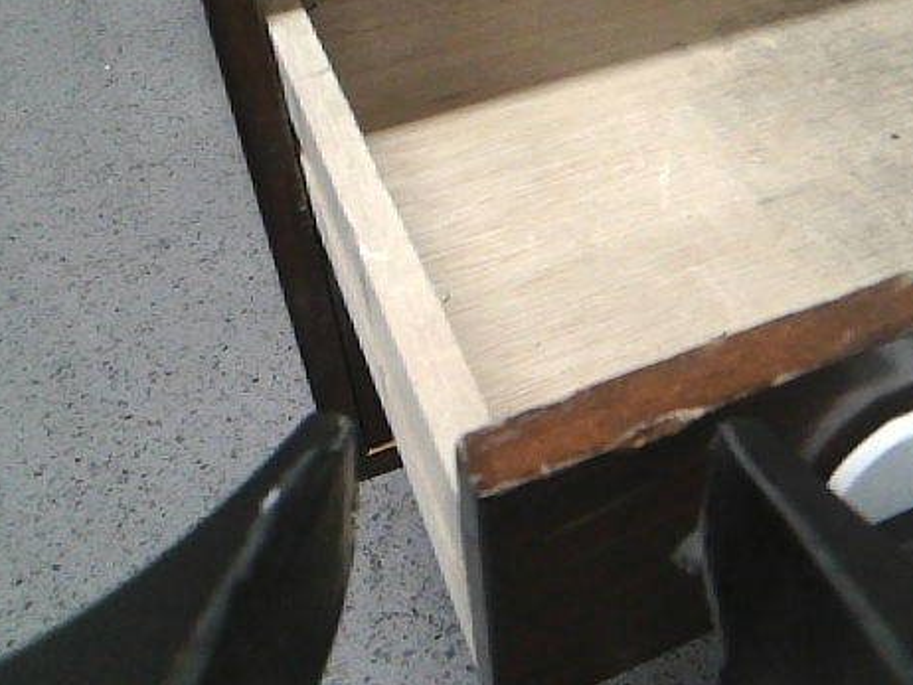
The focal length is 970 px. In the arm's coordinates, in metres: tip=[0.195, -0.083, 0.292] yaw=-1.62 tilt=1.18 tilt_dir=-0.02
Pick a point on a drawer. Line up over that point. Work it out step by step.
Drawer: pixel (674, 127)
Spot straight below the gripper: (529, 483)
Offset right in the picture ≈ 0.037 m
Offset up in the picture ≈ 0.151 m
Picture right, in the arm's axes = (cos(yaw), sin(yaw)) = (cos(-1.62), sin(-1.62)) = (-0.049, -0.999)
Picture up, in the arm's axes = (-sin(yaw), cos(yaw)) = (0.999, -0.049)
Move = offset right × picture right + offset up × picture up = 0.037 × (-0.049, -0.999) + 0.151 × (0.999, -0.049) = (0.149, -0.044) m
New position = tip + move = (0.195, -0.083) + (0.149, -0.044) = (0.344, -0.127) m
Length of the move = √(0.149² + (-0.044)²) = 0.155 m
Lined up before moving (within 0.02 m)? 0.155 ≥ 0.02, so no
